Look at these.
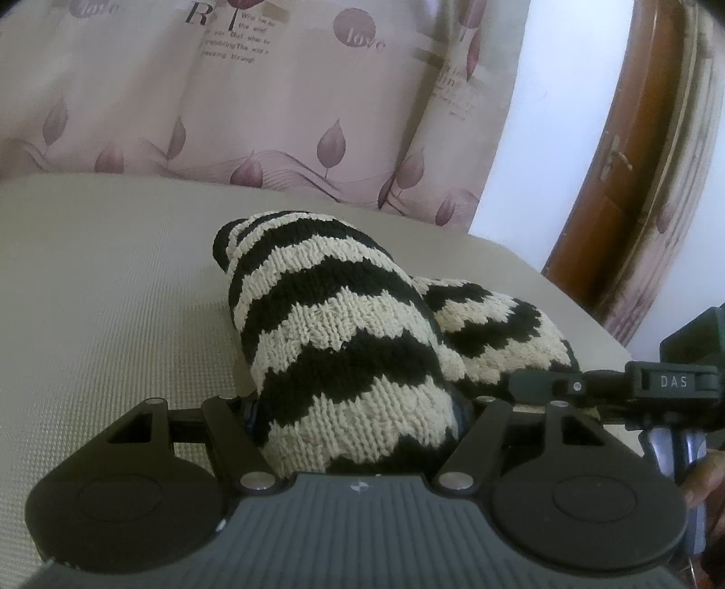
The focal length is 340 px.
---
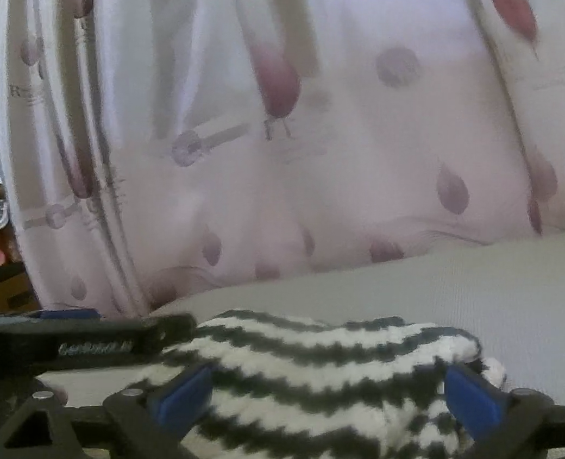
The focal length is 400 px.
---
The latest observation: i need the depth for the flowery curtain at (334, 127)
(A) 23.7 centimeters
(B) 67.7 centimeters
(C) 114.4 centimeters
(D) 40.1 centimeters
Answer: (B)
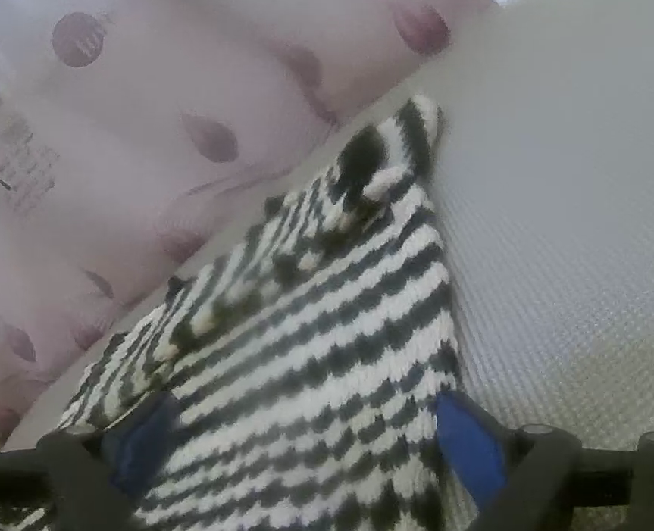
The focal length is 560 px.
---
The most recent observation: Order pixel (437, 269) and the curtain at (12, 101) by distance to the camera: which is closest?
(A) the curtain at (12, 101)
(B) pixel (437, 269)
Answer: (B)
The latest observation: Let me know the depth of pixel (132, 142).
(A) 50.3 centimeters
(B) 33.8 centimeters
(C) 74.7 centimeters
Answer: (C)
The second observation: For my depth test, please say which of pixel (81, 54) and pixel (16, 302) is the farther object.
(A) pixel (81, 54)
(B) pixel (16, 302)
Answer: (B)
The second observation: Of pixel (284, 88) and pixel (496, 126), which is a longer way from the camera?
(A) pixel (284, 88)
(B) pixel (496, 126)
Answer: (A)
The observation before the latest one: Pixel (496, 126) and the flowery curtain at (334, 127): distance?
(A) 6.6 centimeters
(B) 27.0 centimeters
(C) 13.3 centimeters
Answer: (B)
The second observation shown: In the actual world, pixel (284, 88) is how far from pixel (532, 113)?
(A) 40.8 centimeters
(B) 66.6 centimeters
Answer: (A)
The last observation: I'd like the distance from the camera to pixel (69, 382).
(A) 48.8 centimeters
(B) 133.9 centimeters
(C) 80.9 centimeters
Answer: (C)
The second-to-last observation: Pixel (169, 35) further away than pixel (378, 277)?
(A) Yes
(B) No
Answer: (A)
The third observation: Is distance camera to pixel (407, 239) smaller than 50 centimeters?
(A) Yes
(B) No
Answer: (A)
